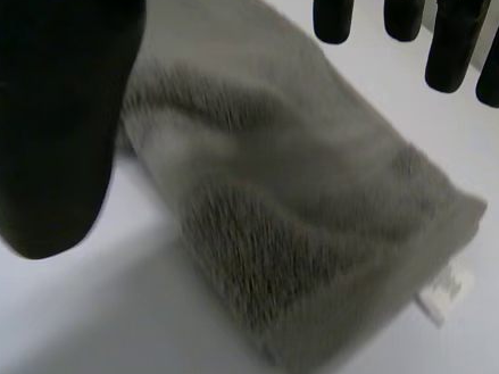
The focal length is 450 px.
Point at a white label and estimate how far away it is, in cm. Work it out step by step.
Pixel: (451, 284)
Edge pixels: (434, 280), (456, 301)
Size in pixels = sqrt((456 - 434)^2 + (301 - 280)^2) = 30 px
Real size ≈ 2.1 cm
Distance from the camera = focal length * real size / size in pixels = 450 * 2.1 / 30 = 31.5 cm
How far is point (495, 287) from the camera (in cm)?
34.0
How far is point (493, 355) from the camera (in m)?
0.308
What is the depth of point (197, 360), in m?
0.224
